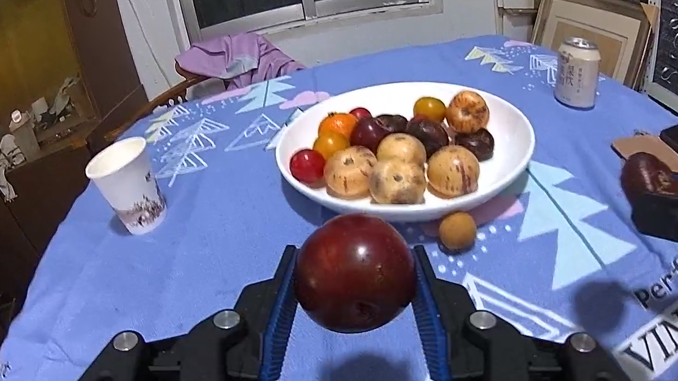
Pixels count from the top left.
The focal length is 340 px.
- Find a white plate and give the pixel.
= (517, 143)
- Let's figure out how wide the small tan fruit at (456, 230) is. Use mm. Roughly is fine. Digits only.
= 30
- Grasp planning: width of the glossy dark red plum at (353, 272) in mm? Roughly is fine. Digits only.
= 38
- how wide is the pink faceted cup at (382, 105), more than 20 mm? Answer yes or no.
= Pink faceted cup not found.
